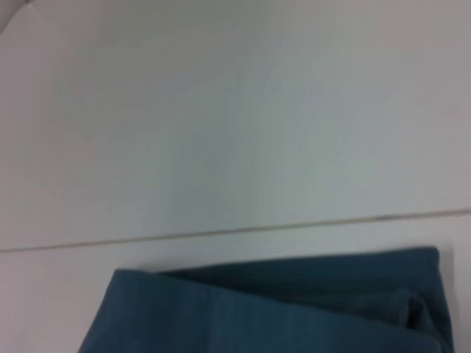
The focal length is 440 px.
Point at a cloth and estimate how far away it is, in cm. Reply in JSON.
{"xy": [372, 303], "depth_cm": 26.4}
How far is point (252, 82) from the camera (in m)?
0.479
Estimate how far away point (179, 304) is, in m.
0.313
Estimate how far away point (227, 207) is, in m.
0.387
